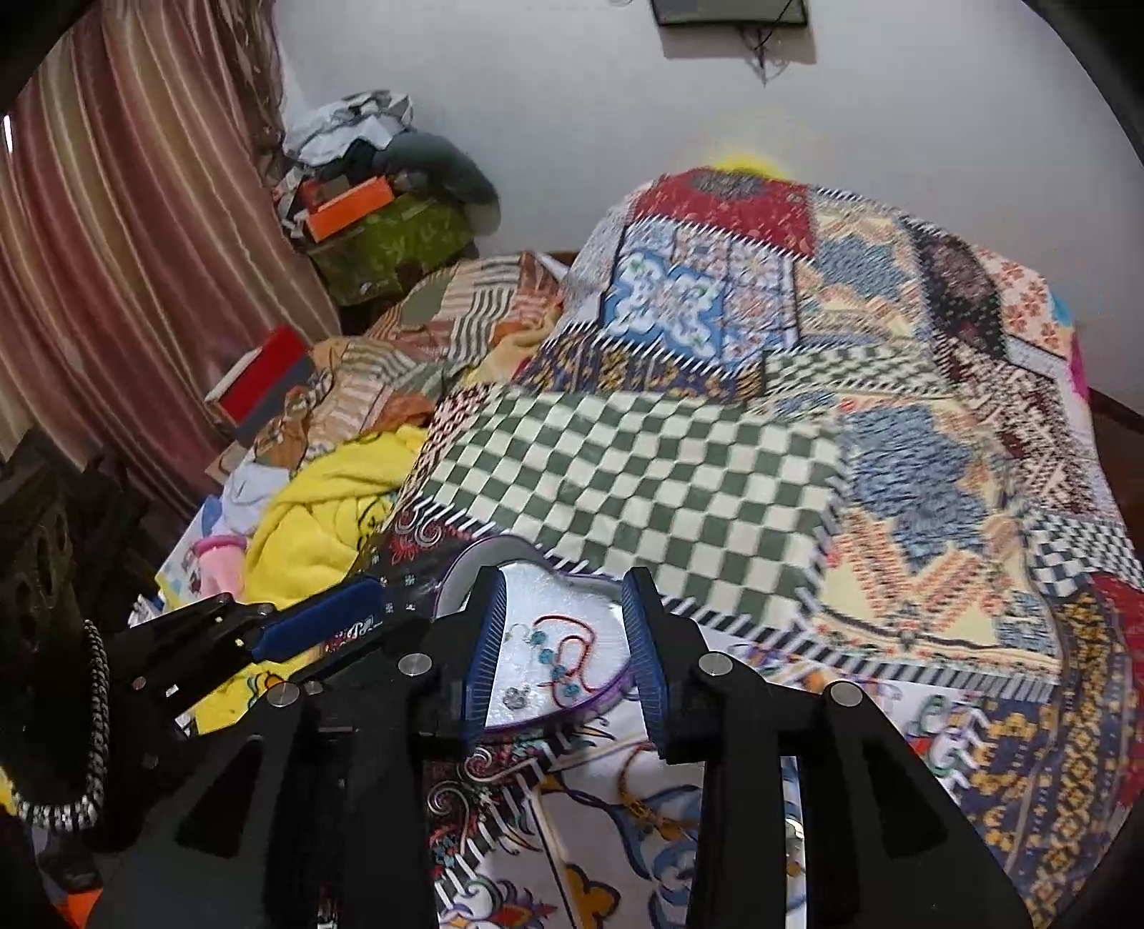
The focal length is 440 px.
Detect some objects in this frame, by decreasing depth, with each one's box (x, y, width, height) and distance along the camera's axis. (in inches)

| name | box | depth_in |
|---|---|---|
| orange box | [306, 177, 89, 65] | 41.8 |
| red box | [206, 324, 101, 102] | 33.1 |
| patchwork bedspread | [252, 253, 307, 219] | 32.5 |
| yellow cloth | [192, 426, 235, 308] | 14.4 |

